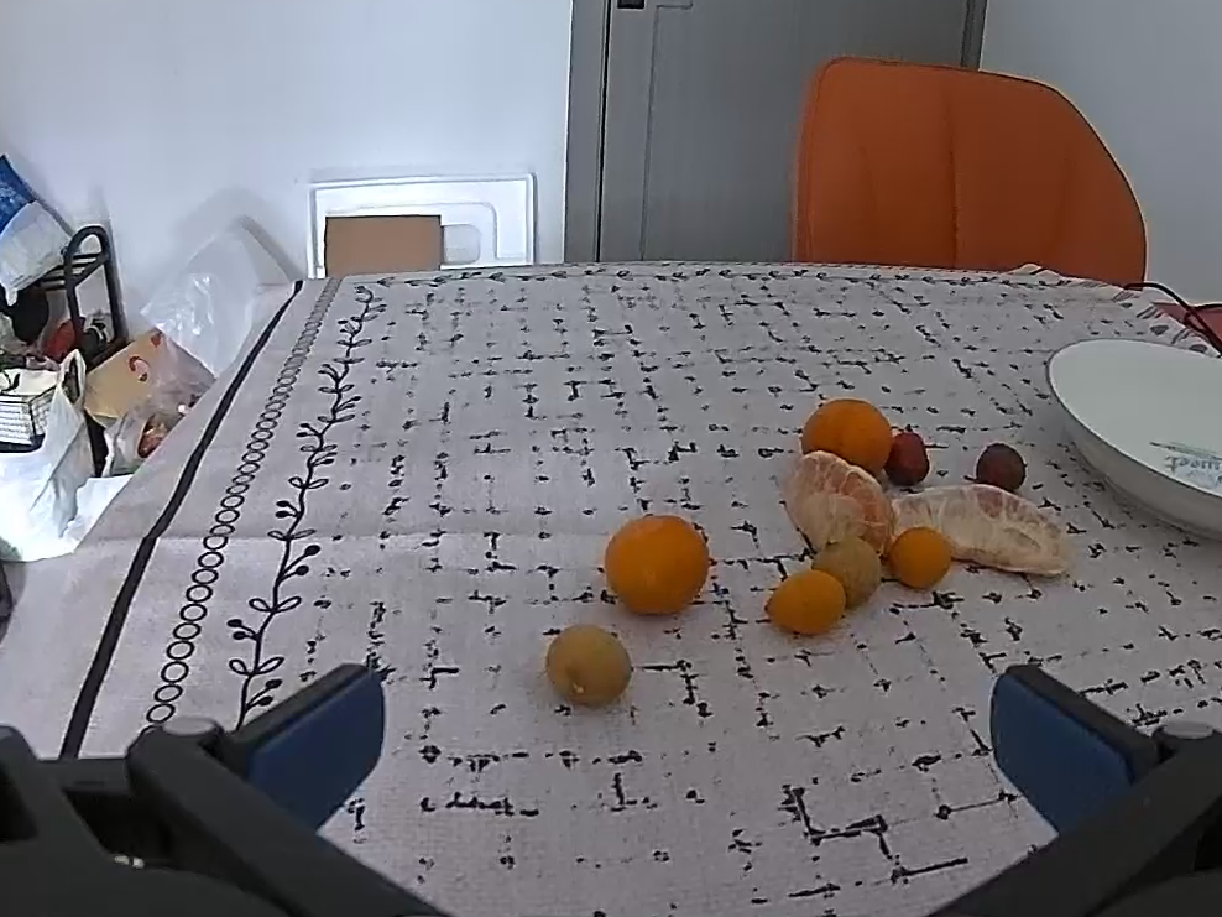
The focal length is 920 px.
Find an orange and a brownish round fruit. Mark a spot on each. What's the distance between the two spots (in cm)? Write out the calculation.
Orange: pixel (656, 557), depth ~ 33.1 cm
Brownish round fruit: pixel (588, 663), depth ~ 29.0 cm
Gap in the image plane ~ 3.6 cm
Depth gap = 33.1 - 29.0 = 4.1 cm
Distance = sqrt(gap in the image plane**2 + depth gap**2) = sqrt(3.6**2 + 4.1**2) = 5.5 cm
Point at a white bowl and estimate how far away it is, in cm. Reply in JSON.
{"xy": [1212, 446], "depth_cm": 49.2}
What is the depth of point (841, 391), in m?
0.51
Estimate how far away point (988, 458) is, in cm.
43.4
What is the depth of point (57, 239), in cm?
154.7
